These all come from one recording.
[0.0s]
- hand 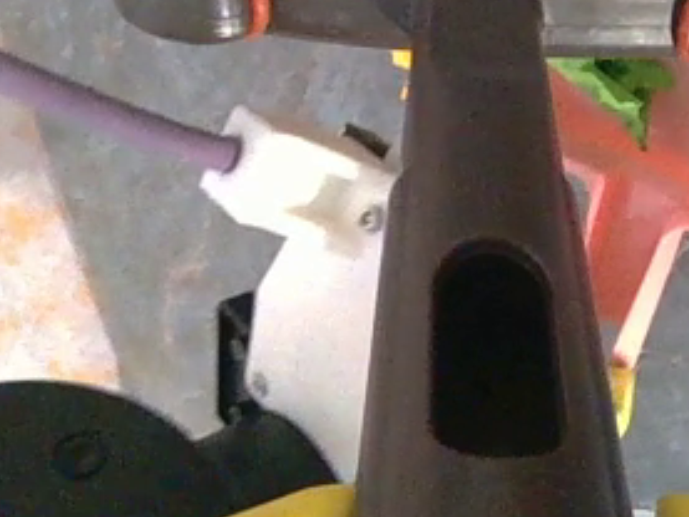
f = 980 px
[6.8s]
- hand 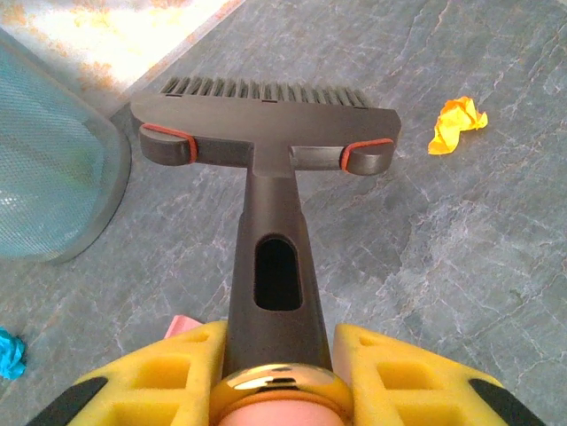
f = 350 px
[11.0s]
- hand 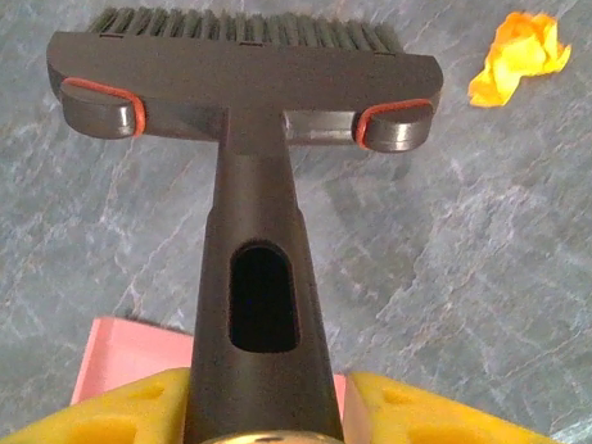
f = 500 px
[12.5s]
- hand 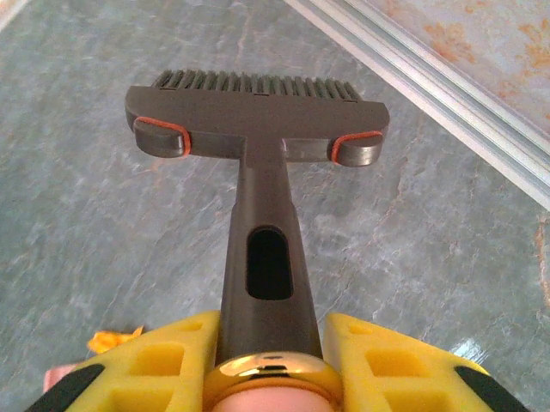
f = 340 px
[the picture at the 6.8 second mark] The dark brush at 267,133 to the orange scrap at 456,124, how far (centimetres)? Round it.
17
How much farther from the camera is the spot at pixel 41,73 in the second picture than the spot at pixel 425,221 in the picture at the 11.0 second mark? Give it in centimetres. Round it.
12
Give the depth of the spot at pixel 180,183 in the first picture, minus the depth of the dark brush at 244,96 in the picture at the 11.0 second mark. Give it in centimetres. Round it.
45
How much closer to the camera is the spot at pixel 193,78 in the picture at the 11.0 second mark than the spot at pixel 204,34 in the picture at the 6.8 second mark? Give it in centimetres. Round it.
32
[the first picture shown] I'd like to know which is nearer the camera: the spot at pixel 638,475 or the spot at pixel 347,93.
spot at pixel 638,475
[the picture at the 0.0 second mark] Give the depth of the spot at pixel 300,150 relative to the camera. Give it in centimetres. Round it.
20
